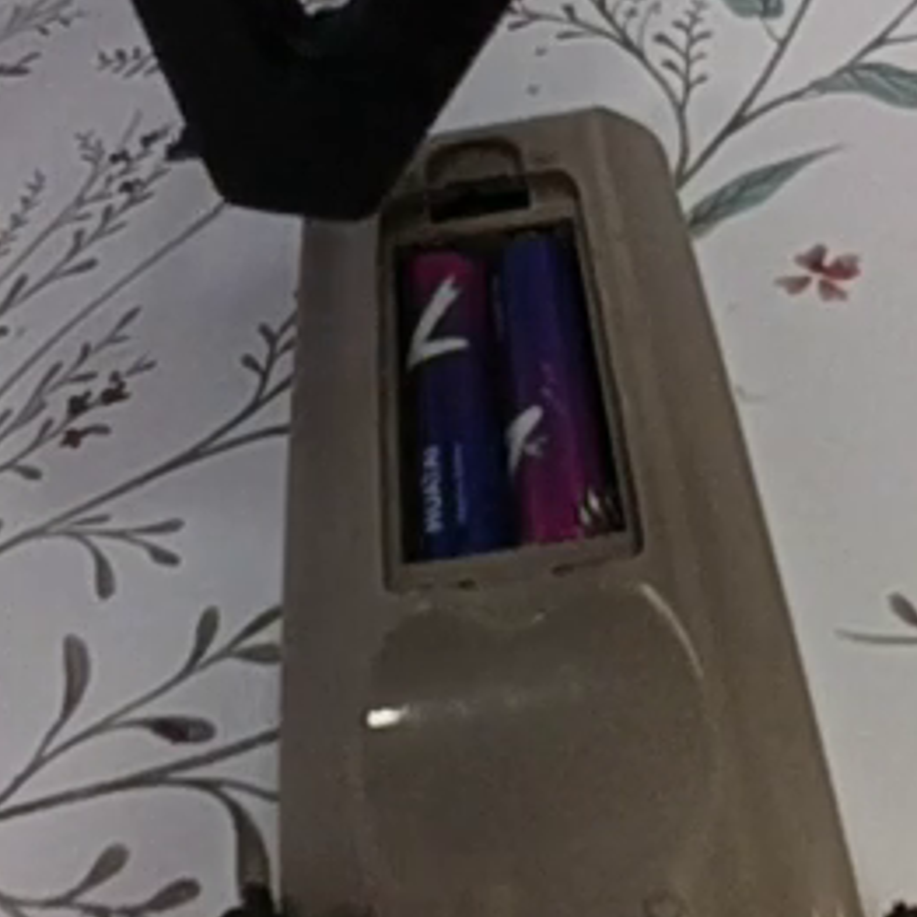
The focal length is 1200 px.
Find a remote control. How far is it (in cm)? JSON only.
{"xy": [537, 733], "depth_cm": 9.4}
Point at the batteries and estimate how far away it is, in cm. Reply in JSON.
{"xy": [498, 393], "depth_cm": 12.6}
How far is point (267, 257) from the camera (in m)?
0.17
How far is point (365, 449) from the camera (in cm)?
12.0
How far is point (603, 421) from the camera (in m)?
0.12
